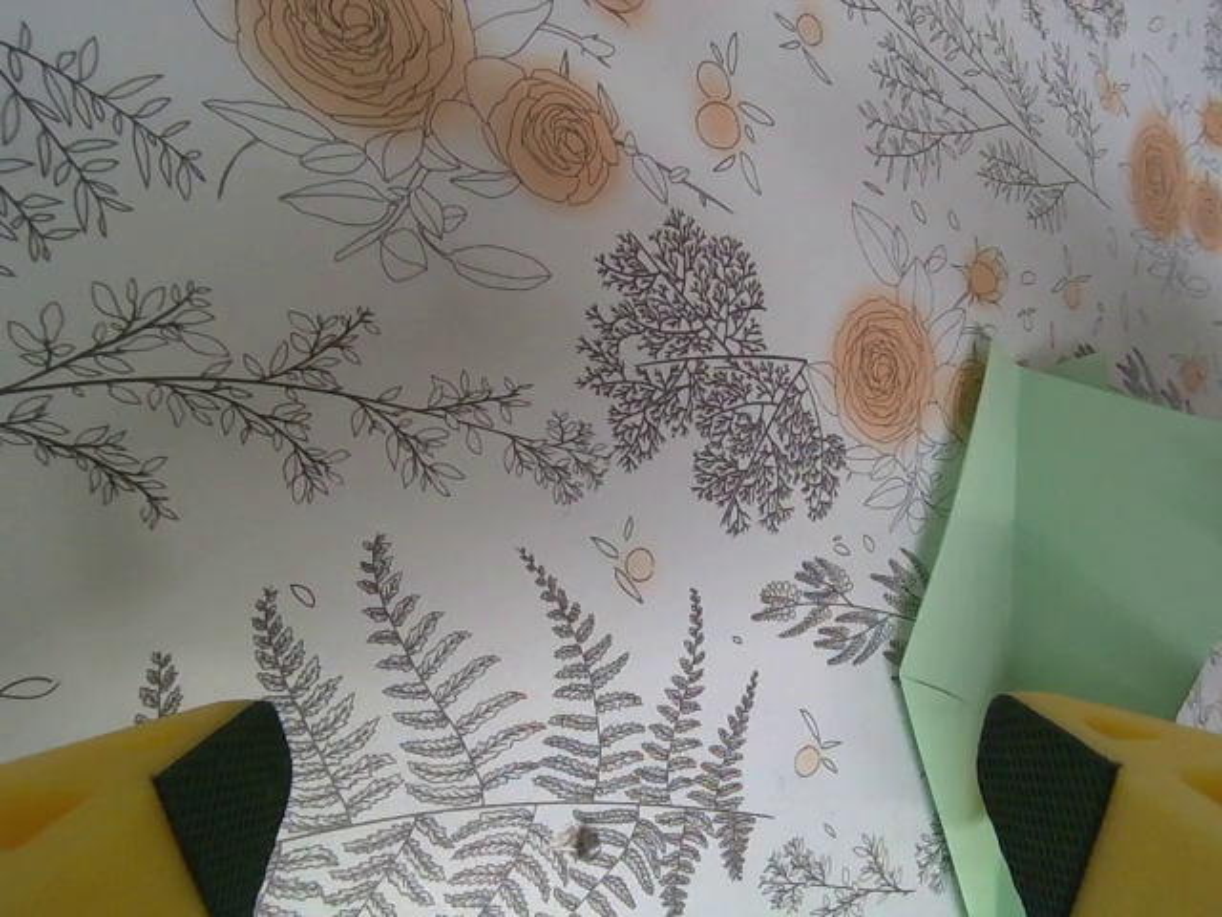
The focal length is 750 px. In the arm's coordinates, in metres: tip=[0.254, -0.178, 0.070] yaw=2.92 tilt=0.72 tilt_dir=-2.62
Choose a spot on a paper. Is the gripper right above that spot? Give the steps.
Paper: pixel (1079, 554)
Where the gripper would land: (469, 644)
Error right in the picture ~ 0.189 m
Error up in the picture ~ 0.004 m
Picture right, in the arm's axes = (cos(yaw), sin(yaw)) = (cos(2.92), sin(2.92)) = (-0.976, 0.220)
Picture up, in the arm's axes = (-sin(yaw), cos(yaw)) = (-0.220, -0.976)
Move = error right * picture right + error up * picture up = 0.189 * (-0.976, 0.220) + 0.004 * (-0.220, -0.976) = (-0.185, 0.038) m
New position = tip + move = (0.254, -0.178) + (-0.185, 0.038) = (0.069, -0.140) m
Length of the move = sqrt((-0.185)**2 + 0.038**2) = 0.189 m
Lined up (within 0.02 m)? 0.189 >= 0.02, so no
